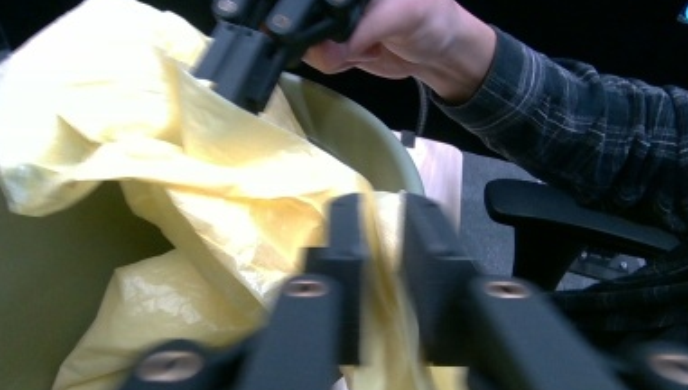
1. Give me the range from the camera to point <262, 192>. No need to be exact.
11 cm
2. From the camera's viewpoint, is point <365, 51> closer in than point <306, 152>?
no
3. Of point <262, 362> and point <250, 33>, which has the smaller depth?
point <262, 362>
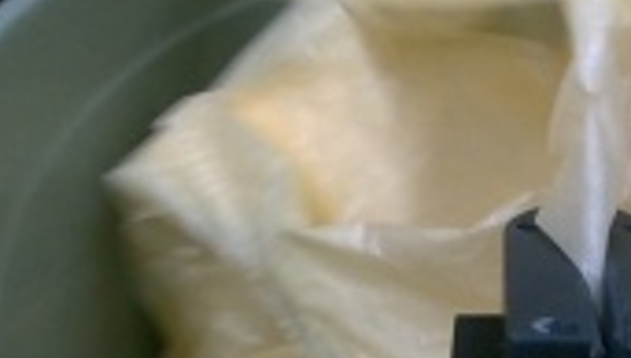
4. Give me the range from the camera to point <193, 49>. No need to be exact.
24 cm
5. From the camera's viewpoint, is point <9, 267> closer in than point <562, 337>?
no
6. Of point <437, 308> and point <90, 23>, which has the smaller depth?
point <437, 308>
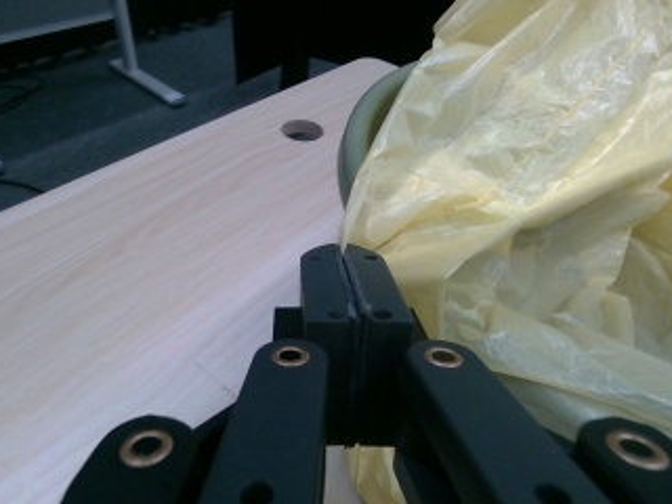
7. Give me the range from the camera to point <13, 47>. No need to be exact.
193 cm
8. From the camera's viewpoint, is point <61, 305> closer in than point <129, 425>?
no
9. Of point <135, 406> and point <391, 248>, which has the smaller depth?
point <391, 248>
